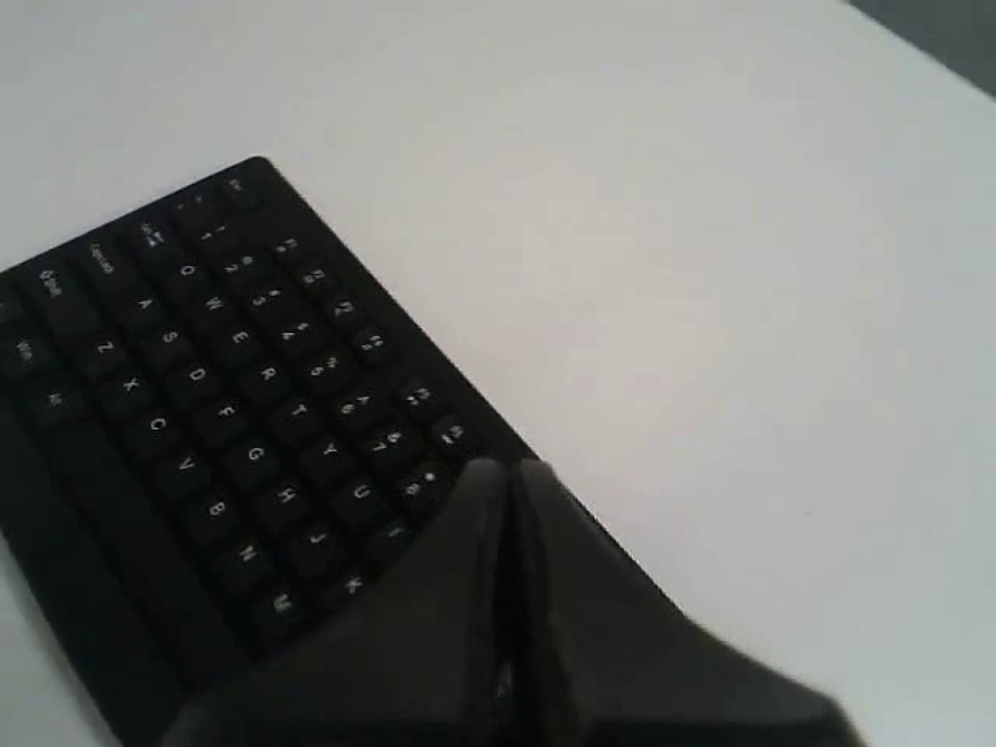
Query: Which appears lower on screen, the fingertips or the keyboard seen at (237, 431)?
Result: The fingertips
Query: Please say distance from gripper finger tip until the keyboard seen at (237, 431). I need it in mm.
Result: About 164 mm
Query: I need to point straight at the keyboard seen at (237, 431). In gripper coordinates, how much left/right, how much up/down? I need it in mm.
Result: Left 87 mm, down 45 mm
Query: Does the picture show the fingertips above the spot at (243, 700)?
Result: Yes
